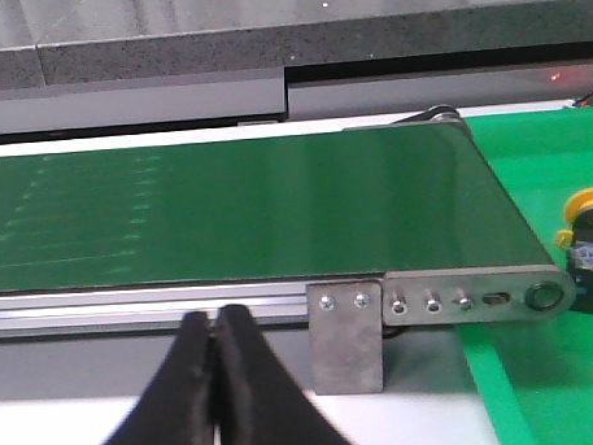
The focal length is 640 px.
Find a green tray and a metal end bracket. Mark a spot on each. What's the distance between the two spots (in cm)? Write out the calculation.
Green tray: pixel (539, 405), depth ≈ 29.9 cm
Metal end bracket: pixel (347, 334), depth ≈ 30.3 cm
Offset in the image plane ≈ 9.3 cm
Depth offset = 30.3 − 29.9 = 0.4 cm
Distance = √(offset in the image plane² + depth offset²) = √(9.3² + 0.4²) = 9.3 cm
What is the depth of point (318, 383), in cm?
31.9
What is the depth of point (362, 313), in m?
0.296
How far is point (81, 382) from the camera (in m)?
0.350
